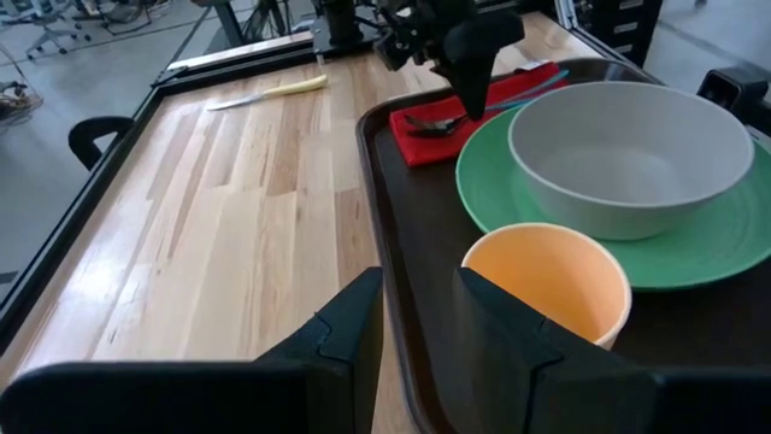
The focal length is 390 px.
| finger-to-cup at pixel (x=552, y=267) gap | 17 cm |
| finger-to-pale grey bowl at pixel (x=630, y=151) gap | 36 cm |
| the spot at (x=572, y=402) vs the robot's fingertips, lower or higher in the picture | lower |
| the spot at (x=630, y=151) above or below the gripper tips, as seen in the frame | above |
